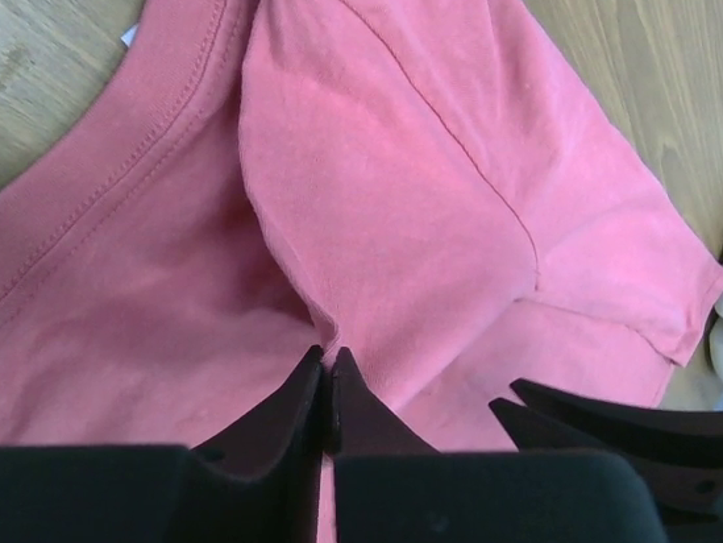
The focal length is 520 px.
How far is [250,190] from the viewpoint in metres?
0.18

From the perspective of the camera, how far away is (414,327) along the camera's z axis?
220 millimetres

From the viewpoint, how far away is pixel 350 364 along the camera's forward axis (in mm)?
127

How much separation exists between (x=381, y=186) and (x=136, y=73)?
3.85 inches

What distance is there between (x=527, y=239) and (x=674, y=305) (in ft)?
1.01

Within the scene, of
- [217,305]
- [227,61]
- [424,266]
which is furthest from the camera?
[424,266]

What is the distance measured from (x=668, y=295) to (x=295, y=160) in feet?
1.45

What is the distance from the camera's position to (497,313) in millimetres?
268

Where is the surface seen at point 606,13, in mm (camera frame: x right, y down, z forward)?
(149, -157, 322)

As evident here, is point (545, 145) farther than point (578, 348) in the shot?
No

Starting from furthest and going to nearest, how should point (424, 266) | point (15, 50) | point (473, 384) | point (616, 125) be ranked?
point (616, 125), point (473, 384), point (424, 266), point (15, 50)

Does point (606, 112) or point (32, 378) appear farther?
point (606, 112)

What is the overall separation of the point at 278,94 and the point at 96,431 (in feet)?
0.45

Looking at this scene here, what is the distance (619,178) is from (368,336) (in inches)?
10.48

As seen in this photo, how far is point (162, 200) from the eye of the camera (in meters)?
0.17

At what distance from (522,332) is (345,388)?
0.27 metres

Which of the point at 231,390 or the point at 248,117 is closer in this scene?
the point at 248,117

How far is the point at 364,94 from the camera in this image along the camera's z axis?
200 mm

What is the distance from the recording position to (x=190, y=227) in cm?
18.3

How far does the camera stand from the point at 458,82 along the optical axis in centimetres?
23.9

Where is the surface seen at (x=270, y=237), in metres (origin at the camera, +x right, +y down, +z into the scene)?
(-0.033, -0.012, 0.185)

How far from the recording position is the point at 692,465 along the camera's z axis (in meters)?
0.23

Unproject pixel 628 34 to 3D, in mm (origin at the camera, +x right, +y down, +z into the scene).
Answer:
(175, -154, 345)
